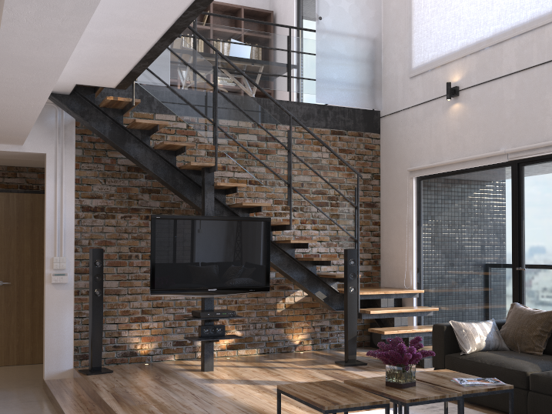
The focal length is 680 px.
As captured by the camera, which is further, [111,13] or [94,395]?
[94,395]

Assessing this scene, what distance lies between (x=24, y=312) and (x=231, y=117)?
12.4 ft

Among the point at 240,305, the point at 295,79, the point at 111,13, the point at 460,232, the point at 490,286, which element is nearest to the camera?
the point at 111,13

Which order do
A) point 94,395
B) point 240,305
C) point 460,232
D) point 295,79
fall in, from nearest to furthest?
point 94,395 → point 460,232 → point 240,305 → point 295,79

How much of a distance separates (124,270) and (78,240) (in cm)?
56

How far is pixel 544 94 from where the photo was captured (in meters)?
6.11

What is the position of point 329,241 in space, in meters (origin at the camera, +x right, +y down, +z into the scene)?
(0.65, 0.41, 8.20)

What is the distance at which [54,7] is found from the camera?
3024 millimetres

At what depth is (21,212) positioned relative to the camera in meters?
8.47

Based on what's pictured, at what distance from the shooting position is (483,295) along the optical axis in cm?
683

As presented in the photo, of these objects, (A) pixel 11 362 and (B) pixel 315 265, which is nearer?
(B) pixel 315 265

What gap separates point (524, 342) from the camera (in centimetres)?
524

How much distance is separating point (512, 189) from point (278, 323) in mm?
3034

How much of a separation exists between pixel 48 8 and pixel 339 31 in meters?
5.75

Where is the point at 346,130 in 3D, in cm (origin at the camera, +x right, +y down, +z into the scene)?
(87, -94, 839)

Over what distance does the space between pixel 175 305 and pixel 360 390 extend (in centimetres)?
379

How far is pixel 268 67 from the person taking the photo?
812 centimetres

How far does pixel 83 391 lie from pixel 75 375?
58cm

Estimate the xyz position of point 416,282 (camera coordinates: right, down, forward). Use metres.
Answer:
(1.64, 0.87, 7.84)

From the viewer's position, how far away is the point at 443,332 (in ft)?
17.7

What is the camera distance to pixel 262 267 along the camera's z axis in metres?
6.80

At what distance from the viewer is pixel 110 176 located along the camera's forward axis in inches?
283

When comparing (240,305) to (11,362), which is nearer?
(240,305)
